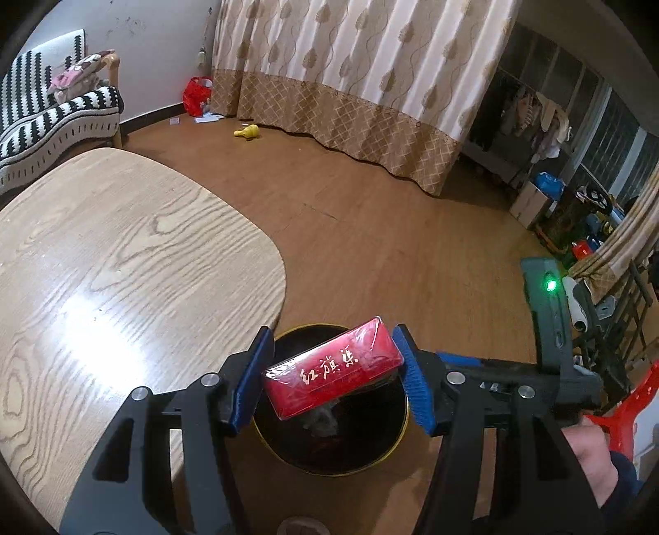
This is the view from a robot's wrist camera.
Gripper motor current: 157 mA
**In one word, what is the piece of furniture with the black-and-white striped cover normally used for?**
Sitting

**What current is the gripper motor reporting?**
157 mA

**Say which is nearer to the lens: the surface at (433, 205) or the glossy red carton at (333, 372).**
the glossy red carton at (333, 372)

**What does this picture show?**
A gripper with blue pads holds a small shiny red box above a dark round bin beside a table, in a room with curtains and a striped chair.

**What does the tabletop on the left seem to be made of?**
Light-coloured wood

